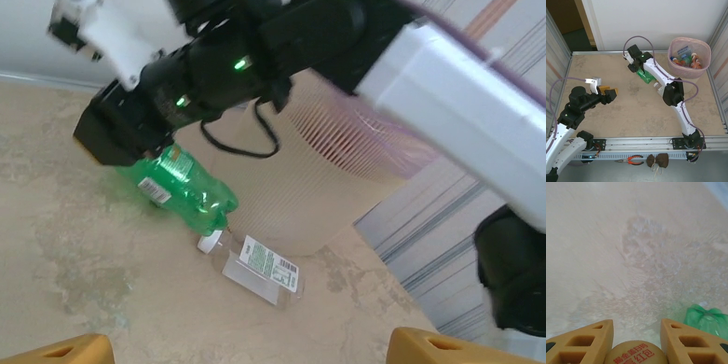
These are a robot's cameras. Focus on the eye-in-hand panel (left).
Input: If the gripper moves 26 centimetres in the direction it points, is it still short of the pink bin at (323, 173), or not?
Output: yes
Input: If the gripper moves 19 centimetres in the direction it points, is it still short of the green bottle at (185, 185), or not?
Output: yes
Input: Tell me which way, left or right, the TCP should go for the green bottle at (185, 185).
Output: left
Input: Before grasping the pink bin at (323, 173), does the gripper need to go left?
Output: no
